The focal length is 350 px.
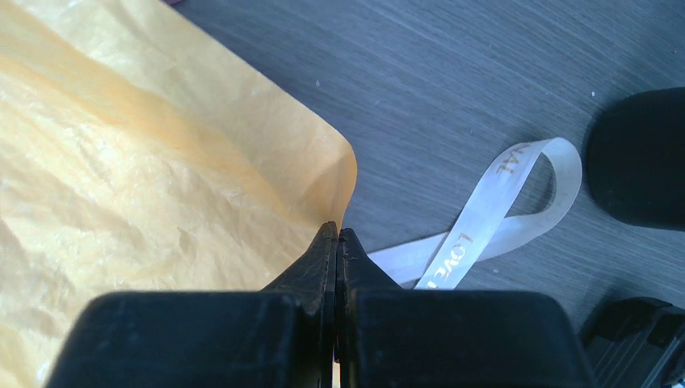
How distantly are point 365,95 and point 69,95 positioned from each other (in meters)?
0.149

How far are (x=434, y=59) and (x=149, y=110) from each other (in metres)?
0.164

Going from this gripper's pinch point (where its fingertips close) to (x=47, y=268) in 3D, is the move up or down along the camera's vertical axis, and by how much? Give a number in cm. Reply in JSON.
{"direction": "down", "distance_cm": 1.9}

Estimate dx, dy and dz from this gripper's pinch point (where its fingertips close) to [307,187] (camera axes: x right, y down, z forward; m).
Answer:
(-0.017, -0.021, 0.036)

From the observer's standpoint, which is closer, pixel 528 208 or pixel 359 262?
pixel 359 262

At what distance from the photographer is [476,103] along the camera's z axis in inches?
8.99

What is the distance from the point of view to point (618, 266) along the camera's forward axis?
10.96 inches

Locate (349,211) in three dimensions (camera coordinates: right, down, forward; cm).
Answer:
(0.3, 1.0, 21.2)

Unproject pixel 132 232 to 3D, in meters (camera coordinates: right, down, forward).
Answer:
(-0.108, 0.019, 0.176)

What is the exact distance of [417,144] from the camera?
22.0cm

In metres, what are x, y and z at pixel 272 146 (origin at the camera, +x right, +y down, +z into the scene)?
(-0.037, -0.025, 0.182)

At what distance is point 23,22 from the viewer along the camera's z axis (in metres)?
0.152

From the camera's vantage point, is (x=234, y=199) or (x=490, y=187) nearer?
(x=234, y=199)

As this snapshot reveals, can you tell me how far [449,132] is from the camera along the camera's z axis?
8.86 inches

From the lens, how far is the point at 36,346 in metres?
0.170

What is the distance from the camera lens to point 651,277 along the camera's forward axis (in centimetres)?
29.0

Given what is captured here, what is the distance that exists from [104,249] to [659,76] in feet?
1.300

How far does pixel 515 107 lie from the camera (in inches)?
9.32

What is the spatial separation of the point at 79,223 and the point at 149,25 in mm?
102

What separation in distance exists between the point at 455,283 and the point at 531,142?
0.349ft

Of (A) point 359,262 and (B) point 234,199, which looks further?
(B) point 234,199

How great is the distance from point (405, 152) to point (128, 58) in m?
0.155

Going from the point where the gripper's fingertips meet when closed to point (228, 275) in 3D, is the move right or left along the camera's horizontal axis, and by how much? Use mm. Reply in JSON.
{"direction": "left", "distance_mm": 60}

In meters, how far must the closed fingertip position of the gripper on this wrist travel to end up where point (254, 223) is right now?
0.060

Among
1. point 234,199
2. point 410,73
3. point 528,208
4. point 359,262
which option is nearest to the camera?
point 359,262

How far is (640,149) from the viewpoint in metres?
0.219

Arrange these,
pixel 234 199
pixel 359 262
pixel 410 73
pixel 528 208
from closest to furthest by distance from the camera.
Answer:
pixel 359 262, pixel 234 199, pixel 410 73, pixel 528 208
